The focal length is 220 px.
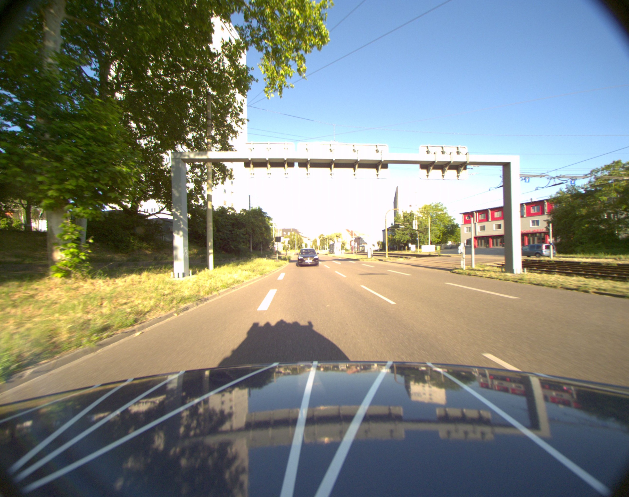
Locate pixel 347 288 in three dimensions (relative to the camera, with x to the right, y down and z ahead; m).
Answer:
(1.25, 1.49, 8.81)

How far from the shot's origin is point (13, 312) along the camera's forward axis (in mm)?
4901

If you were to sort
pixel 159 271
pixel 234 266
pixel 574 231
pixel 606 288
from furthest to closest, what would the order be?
pixel 574 231 → pixel 234 266 → pixel 159 271 → pixel 606 288

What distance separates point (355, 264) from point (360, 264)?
866 mm

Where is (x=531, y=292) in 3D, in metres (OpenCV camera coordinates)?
(7.43, 1.44, 7.61)

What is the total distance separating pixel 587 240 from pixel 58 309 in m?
49.2

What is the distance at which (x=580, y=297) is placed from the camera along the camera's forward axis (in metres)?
6.86

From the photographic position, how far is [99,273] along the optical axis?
936 centimetres

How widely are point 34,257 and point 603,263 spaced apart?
116ft

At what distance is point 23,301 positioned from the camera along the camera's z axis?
5.54 m

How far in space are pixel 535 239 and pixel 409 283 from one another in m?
73.1

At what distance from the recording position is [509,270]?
11038mm

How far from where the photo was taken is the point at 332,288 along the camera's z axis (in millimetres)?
8719

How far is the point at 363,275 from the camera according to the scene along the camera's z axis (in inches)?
502

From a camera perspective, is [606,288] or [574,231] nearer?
[606,288]

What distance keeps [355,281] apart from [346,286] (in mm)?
1427

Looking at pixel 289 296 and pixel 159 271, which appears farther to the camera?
pixel 159 271

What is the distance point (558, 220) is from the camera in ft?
123

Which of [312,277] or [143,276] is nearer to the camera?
[143,276]

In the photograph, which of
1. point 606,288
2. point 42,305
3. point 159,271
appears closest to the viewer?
point 42,305

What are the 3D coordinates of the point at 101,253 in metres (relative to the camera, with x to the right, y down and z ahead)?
(-14.76, 0.20, 15.20)

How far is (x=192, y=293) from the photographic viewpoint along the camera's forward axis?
282 inches

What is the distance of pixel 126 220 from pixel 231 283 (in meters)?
14.8
